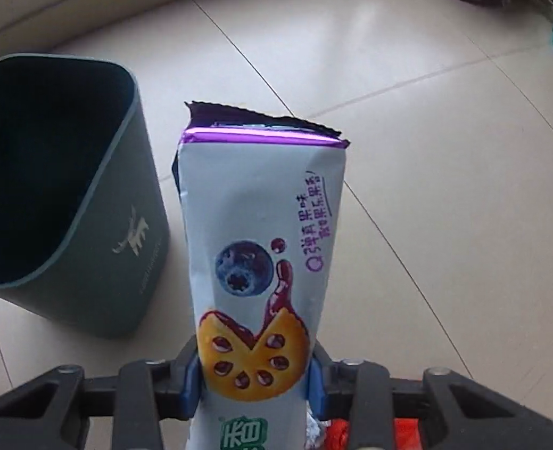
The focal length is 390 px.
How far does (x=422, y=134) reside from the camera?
2.128 ft

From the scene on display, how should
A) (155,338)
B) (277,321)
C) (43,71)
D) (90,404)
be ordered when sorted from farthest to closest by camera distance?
(155,338) → (43,71) → (277,321) → (90,404)

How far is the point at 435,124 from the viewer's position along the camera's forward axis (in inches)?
26.17

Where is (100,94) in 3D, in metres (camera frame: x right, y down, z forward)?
(-0.164, -0.125, 0.334)

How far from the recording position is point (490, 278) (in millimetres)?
543

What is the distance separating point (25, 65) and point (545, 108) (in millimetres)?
1007

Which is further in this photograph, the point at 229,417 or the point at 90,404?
the point at 229,417

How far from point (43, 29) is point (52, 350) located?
0.643m

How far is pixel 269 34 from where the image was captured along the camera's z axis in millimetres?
722

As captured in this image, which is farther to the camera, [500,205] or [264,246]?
[500,205]

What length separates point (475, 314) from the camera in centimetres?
51.5

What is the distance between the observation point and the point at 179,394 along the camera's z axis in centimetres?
8.7

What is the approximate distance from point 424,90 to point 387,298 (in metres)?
0.432

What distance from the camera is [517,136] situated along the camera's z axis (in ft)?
2.267

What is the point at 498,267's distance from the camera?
1.813ft

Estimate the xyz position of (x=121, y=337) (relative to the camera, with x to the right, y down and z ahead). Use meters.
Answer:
(-0.187, 0.135, 0.439)
